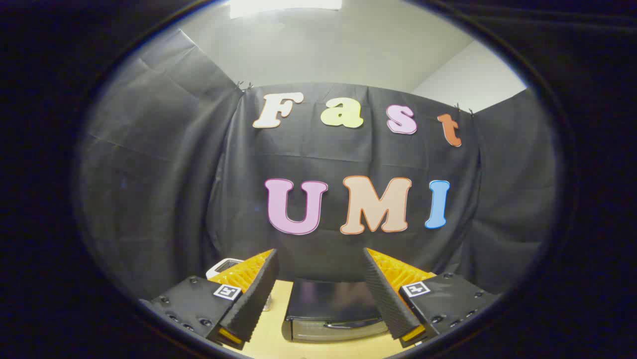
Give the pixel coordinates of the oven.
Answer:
(333, 309)

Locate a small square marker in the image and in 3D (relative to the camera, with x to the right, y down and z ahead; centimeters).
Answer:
(227,291), at (-5.1, 6.6, 5.8)

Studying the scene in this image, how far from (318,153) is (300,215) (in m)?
0.344

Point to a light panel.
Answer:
(283,5)

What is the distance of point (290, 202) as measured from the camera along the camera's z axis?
29.20 inches

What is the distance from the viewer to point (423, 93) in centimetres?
158.4

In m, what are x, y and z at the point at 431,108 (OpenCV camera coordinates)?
(0.743, -0.596, 0.783)

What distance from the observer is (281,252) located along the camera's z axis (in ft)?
2.359

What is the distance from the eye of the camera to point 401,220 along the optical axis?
72.1 centimetres

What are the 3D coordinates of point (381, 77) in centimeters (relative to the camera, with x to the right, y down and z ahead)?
(83.9, -172.2, 164.0)

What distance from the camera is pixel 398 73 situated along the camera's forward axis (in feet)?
5.012

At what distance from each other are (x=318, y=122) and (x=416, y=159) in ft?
1.841

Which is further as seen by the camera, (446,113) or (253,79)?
(253,79)

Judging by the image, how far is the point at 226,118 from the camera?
0.754 metres

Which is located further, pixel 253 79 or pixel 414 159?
pixel 253 79

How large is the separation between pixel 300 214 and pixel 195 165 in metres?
0.588

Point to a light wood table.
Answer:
[271,339]

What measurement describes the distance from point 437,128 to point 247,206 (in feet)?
3.964

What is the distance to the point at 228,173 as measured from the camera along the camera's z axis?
0.749 meters

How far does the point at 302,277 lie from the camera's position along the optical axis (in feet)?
2.313

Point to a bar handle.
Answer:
(348, 325)

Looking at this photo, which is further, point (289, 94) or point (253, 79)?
point (253, 79)
